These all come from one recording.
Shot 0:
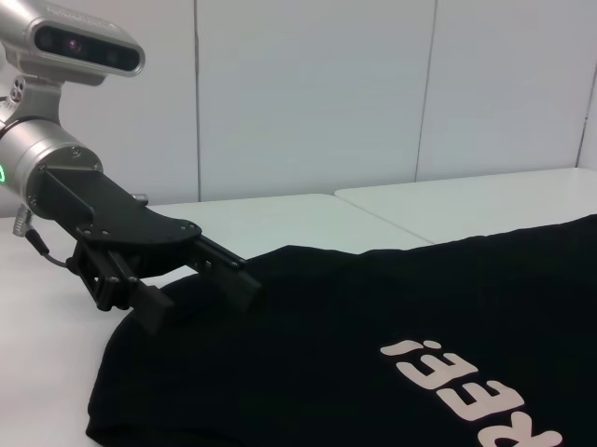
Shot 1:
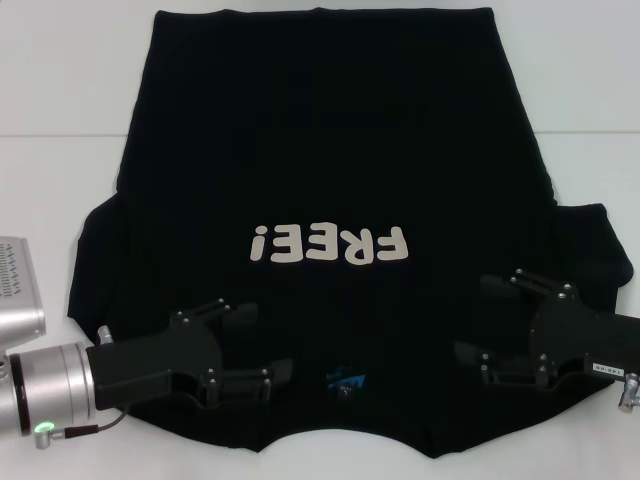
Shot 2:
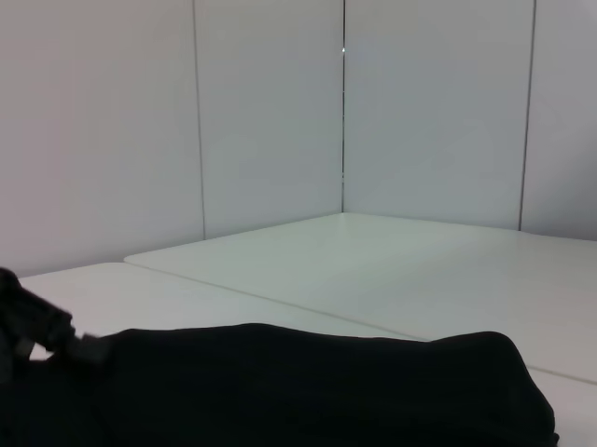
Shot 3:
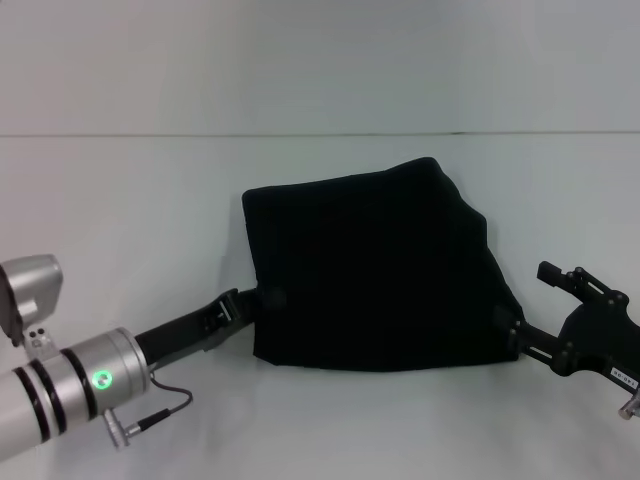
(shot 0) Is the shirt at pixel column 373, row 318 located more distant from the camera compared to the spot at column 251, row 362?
Yes.
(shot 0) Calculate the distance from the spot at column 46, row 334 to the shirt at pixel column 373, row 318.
10.4 inches.
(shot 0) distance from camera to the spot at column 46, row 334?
17.7 inches.
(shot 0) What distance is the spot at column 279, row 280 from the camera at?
21.1 inches.
